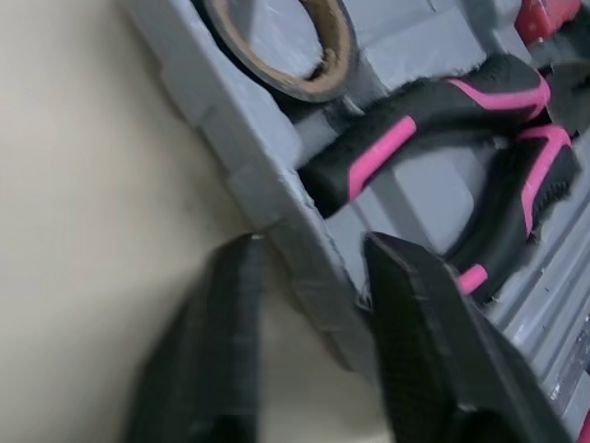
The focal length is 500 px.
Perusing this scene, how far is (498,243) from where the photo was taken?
0.446 ft

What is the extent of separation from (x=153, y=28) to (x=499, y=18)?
0.125 metres

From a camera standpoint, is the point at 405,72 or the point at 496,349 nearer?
the point at 496,349

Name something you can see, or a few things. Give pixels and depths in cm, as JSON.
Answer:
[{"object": "tape roll", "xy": [272, 8], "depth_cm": 11.4}]

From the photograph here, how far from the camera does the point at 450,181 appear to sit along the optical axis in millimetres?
140

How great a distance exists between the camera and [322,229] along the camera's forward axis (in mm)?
98

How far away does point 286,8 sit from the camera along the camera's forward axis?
11.8cm

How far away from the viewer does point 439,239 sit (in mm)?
131

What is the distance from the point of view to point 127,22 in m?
0.119

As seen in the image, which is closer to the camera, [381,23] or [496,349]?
[496,349]

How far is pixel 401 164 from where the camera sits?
131 millimetres

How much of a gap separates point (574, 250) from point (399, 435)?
113mm

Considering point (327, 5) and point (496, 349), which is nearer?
point (496, 349)

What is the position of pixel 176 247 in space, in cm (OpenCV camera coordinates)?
(-2.6, 0.6, 11.0)

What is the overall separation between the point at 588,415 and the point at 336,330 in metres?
0.092

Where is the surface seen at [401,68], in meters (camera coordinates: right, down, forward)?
(0.029, -0.042, 0.137)

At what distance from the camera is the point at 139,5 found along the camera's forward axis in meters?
0.099

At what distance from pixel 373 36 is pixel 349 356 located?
89 millimetres
